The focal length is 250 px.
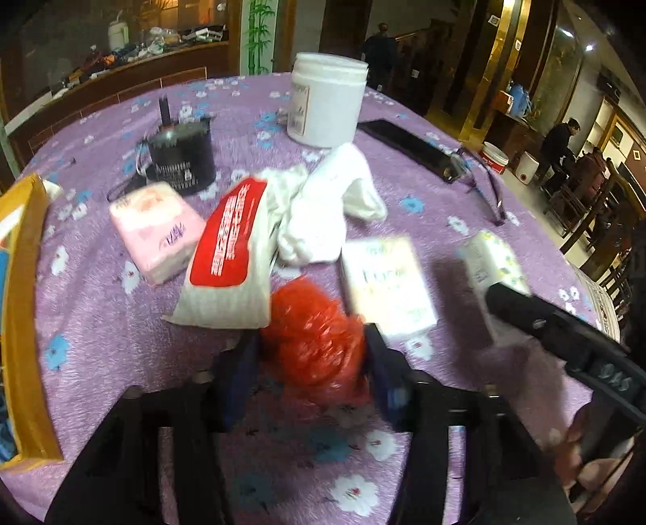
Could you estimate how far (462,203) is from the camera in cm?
24.2

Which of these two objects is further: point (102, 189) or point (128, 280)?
point (102, 189)

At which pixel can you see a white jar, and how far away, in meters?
(325,105), 0.224 meters

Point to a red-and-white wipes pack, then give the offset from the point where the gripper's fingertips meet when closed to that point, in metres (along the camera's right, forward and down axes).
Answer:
[230,250], offset (-0.043, -0.001, -0.042)

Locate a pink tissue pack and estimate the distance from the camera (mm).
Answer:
(158, 230), 136 mm

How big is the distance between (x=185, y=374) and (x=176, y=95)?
0.522m

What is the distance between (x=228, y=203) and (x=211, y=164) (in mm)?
85

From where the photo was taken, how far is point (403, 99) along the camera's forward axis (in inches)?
97.28

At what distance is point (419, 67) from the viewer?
2.273 meters

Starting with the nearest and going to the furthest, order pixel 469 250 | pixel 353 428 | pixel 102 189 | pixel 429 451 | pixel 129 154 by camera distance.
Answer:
pixel 429 451, pixel 353 428, pixel 469 250, pixel 102 189, pixel 129 154

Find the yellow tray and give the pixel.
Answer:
(20, 323)

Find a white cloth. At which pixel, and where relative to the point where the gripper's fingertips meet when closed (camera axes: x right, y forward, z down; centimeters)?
(327, 210), offset (1.0, 1.3, -6.6)

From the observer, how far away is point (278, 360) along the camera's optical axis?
0.102 m

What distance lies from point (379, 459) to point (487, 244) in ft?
0.457

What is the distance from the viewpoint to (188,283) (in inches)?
4.97

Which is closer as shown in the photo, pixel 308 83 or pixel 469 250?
pixel 469 250

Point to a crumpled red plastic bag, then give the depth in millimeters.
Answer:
[315, 343], 101 millimeters

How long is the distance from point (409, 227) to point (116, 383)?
0.813ft

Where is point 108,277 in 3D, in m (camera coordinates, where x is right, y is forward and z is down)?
(-0.150, 0.140, 0.010)

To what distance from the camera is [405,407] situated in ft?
0.214

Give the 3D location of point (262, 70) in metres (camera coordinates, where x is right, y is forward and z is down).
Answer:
(-0.249, 0.991, -1.015)

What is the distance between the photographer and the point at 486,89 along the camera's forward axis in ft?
3.986

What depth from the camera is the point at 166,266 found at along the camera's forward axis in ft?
0.433
